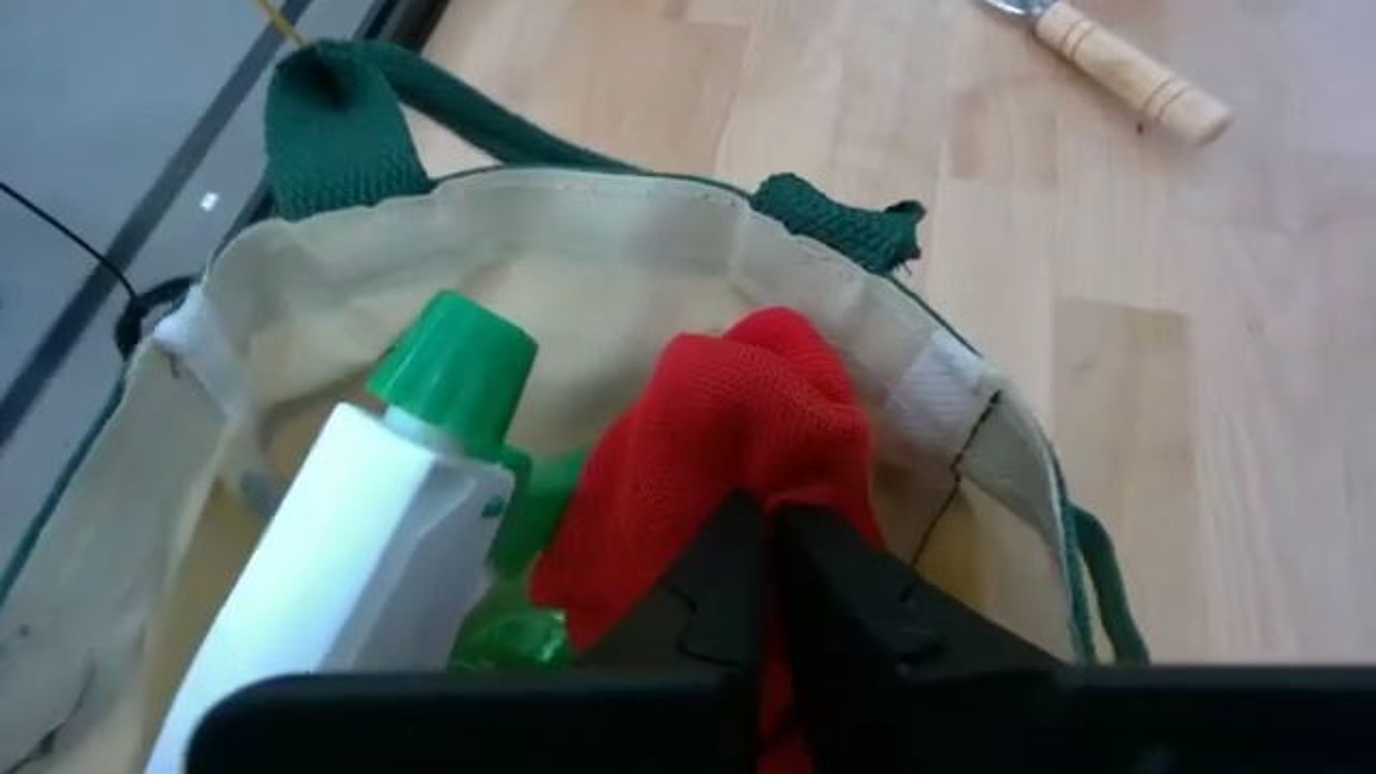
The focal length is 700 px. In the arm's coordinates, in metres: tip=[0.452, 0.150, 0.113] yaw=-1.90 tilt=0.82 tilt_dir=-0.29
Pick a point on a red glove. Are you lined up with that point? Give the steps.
Red glove: pixel (721, 465)
Spot straight below the gripper: (758, 515)
Offset right in the image ≈ -0.005 m
Offset up in the image ≈ 0.002 m
Image right, in the arm's axes = (cos(yaw), sin(yaw)) = (cos(-1.90), sin(-1.90)) = (-0.323, -0.946)
Image up, in the arm's axes = (-sin(yaw), cos(yaw)) = (0.946, -0.323)
Move = offset right × image right + offset up × image up = -0.005 × (-0.323, -0.946) + 0.002 × (0.946, -0.323) = (0.004, 0.004) m
Goal = tip + move = (0.452, 0.150) + (0.004, 0.004) = (0.456, 0.154) m
Length of the move = √(0.004² + 0.004²) = 0.006 m
Lined up (within 0.02 m)? 0.006 < 0.02, so yes
